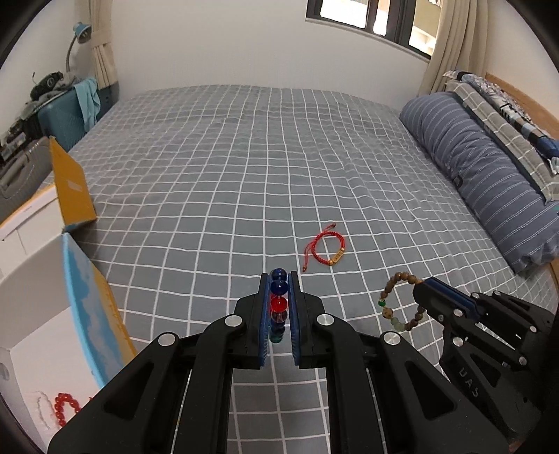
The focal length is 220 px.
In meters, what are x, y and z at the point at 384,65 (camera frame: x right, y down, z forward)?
(0.533, -0.820, 0.739)

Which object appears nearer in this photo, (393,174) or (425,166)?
(393,174)

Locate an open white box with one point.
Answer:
(42, 307)

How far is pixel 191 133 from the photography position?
0.590 metres

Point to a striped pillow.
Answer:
(489,174)

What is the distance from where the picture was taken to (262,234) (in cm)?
34.6

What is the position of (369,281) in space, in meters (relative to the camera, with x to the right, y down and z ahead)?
(0.139, 0.079, 0.297)

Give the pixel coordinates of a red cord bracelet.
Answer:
(328, 249)

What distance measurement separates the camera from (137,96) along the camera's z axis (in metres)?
0.739

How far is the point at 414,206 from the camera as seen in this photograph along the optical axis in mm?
454

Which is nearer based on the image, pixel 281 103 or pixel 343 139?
pixel 343 139

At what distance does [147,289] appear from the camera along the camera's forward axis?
247 mm

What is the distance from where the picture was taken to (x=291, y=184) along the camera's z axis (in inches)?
17.85

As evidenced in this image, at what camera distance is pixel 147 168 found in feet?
1.493

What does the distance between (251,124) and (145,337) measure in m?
0.671

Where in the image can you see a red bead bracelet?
[65, 407]

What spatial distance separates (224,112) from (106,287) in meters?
0.689

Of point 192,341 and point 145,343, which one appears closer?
point 192,341

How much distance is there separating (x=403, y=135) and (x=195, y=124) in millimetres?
841

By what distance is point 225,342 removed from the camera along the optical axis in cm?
6.2

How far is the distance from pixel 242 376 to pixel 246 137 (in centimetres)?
59.1
